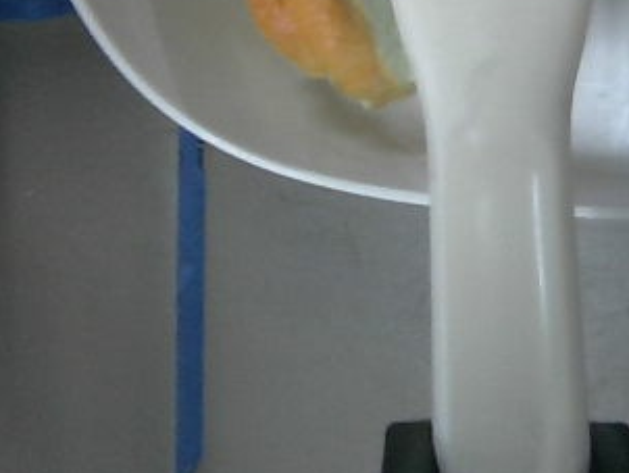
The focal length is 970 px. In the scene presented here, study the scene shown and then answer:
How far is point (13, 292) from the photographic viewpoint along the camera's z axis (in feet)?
1.128

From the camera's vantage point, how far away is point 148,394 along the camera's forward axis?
0.329m

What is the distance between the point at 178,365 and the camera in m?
0.323

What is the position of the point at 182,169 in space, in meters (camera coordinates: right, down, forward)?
(-0.041, -0.021, 0.310)

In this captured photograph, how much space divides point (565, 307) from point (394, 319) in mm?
150

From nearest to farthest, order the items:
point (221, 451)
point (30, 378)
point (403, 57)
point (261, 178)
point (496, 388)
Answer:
point (496, 388), point (403, 57), point (261, 178), point (221, 451), point (30, 378)

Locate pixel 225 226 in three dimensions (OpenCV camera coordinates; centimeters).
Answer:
(-2.7, -0.4, 30.8)

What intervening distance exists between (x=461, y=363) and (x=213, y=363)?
18.4 cm

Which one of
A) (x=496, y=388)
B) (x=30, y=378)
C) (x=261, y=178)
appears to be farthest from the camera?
(x=30, y=378)

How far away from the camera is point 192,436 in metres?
0.325

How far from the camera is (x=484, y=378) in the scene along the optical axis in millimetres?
141

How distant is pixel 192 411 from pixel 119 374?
0.028 m

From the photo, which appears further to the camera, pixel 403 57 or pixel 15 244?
pixel 15 244

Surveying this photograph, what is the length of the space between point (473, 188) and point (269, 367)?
0.178 m

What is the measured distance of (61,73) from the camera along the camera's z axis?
1.055ft

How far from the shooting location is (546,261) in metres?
0.141

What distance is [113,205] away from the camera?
12.68 inches

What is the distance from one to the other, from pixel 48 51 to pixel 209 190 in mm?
72

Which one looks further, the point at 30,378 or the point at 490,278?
the point at 30,378

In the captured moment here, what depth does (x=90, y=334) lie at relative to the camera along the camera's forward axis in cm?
33.4

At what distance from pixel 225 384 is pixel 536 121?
196 mm

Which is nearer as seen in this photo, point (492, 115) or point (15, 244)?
point (492, 115)

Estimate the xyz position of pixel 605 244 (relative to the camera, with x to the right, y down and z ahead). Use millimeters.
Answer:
(80, 3, 261)
